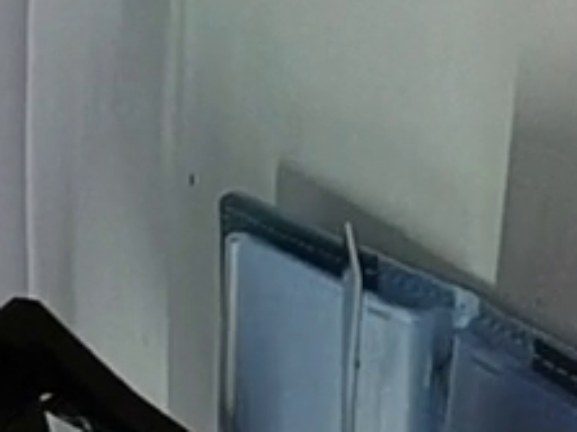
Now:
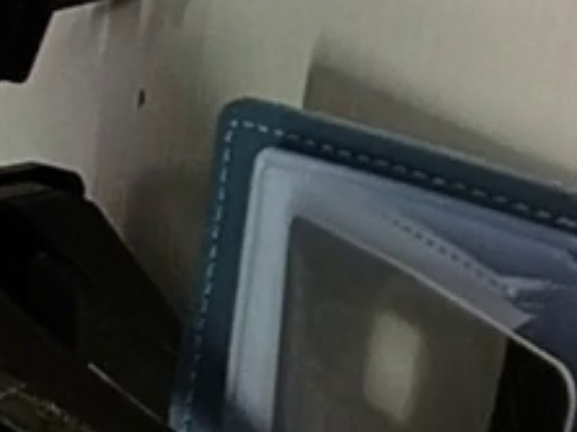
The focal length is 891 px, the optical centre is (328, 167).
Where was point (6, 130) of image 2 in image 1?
[101, 209]
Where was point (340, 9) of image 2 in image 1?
[279, 134]
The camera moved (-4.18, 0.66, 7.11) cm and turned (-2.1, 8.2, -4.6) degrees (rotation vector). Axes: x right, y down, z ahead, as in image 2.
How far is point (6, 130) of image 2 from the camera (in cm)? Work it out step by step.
Same point in image 1: (101, 209)
Lens distortion: too large to triangulate
Depth by eye ≈ 27.7 cm
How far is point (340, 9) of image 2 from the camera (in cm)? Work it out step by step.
Same point in image 1: (279, 134)
Lens distortion: small
With the camera's turn undone = (279, 134) rotated by (2.1, -8.2, 4.6) degrees = (153, 91)
Disparity in x = 153 - 340 = -187 px
Pixels from centre = 153 - 328 = -175 px
Depth = (focal length * move right - pixels from centre * move ahead) / disparity = (891 * (-4.18) - (-175) * 7.11) / (-187) = (-3724.38 - (-1244.25)) / (-187) = -2480.13 / (-187) = 13.3 cm
